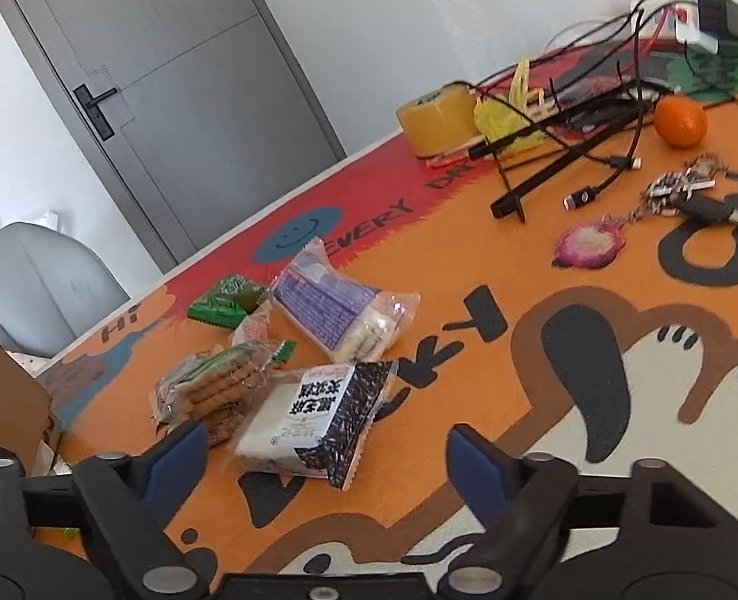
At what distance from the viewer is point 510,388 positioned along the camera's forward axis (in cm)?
22.6

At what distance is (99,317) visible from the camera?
90.6 cm

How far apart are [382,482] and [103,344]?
38.6 centimetres

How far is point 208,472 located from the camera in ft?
0.857

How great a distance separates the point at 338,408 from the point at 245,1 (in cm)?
190.3

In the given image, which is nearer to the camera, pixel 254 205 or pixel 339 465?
pixel 339 465

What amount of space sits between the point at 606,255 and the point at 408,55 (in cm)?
106.8

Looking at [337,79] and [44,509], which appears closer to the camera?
[44,509]

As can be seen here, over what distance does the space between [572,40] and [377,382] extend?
2.228 feet

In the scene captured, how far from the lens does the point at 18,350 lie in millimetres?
831

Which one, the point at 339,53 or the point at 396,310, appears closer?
the point at 396,310

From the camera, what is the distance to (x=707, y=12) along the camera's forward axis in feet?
1.248

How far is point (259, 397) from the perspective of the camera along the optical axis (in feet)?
0.837

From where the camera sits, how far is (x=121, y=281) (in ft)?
5.943

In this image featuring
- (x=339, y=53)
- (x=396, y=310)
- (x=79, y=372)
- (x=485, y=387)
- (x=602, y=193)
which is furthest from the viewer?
(x=339, y=53)

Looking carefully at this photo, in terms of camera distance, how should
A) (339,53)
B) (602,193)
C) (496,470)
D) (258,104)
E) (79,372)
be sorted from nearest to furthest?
(496,470)
(602,193)
(79,372)
(339,53)
(258,104)

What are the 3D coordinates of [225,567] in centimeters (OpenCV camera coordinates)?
(-6.2, 12.0, 20.4)

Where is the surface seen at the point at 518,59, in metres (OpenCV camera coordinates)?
(0.281, -0.437, 0.853)

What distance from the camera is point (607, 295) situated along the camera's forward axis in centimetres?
24.4

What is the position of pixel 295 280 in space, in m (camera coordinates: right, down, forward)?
(-0.047, -0.012, 0.331)

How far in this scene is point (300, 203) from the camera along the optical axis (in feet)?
1.808

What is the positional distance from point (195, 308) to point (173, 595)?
342 mm

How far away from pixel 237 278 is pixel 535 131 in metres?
0.278
